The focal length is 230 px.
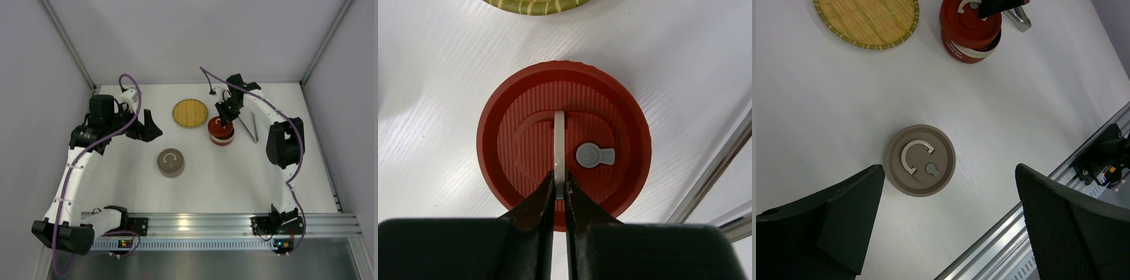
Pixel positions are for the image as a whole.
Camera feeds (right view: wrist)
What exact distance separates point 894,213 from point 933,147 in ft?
0.45

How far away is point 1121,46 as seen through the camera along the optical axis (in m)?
0.68

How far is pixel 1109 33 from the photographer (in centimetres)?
66.6

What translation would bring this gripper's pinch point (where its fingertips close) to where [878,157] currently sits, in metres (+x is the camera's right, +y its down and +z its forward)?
(-0.118, 0.010, 0.248)

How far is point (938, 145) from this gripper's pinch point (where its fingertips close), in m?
0.23

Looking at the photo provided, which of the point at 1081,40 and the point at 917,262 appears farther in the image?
the point at 1081,40

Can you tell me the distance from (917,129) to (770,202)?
0.24 meters

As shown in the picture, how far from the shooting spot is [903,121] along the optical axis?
1.374 feet

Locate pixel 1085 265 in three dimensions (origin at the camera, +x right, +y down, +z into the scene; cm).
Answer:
(4.5, 4.0, 7.3)

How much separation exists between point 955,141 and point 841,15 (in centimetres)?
30.1

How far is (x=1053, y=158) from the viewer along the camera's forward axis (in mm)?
538

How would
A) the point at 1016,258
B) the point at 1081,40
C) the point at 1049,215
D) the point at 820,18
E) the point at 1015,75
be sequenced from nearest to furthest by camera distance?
the point at 1049,215 → the point at 820,18 → the point at 1016,258 → the point at 1015,75 → the point at 1081,40

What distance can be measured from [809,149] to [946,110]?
0.25 metres

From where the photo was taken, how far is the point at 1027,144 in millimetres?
515

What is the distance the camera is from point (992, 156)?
479 mm

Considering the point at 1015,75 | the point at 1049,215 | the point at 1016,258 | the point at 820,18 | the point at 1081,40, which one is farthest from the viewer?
the point at 1081,40

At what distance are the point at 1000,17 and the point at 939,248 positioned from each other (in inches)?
17.47

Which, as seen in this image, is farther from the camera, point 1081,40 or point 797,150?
point 1081,40

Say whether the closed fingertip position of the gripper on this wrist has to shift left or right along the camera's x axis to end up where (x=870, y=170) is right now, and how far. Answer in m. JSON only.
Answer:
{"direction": "left", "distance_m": 0.044}

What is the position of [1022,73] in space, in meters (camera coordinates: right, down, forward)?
(0.177, -0.156, 0.529)

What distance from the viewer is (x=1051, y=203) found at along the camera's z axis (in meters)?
0.10

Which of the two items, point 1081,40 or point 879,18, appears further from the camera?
point 1081,40

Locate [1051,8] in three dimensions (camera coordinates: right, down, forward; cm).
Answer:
(27.5, -34.2, 58.5)

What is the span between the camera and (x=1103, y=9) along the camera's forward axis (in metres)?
0.66

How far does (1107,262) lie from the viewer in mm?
63

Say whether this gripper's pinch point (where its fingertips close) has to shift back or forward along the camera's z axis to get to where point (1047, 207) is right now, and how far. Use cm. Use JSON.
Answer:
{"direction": "back", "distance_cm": 4.9}

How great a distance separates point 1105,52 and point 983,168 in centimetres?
52.2
